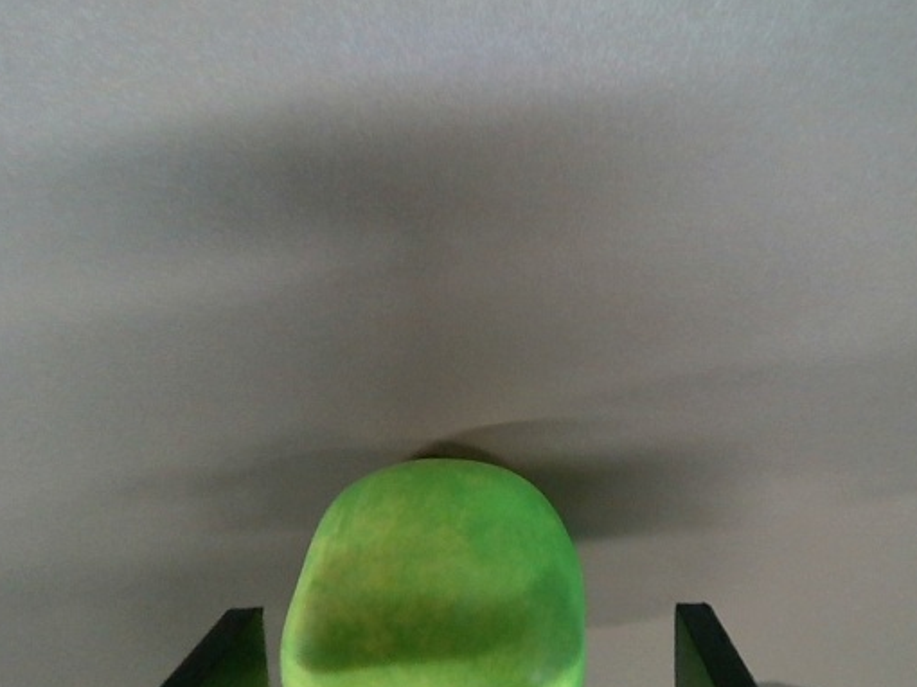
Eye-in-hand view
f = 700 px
the apple near (434, 641) offset from gripper (L/R) (millimetres): 8 to the left
measured depth of the apple near (434, 641) (millimetres): 154
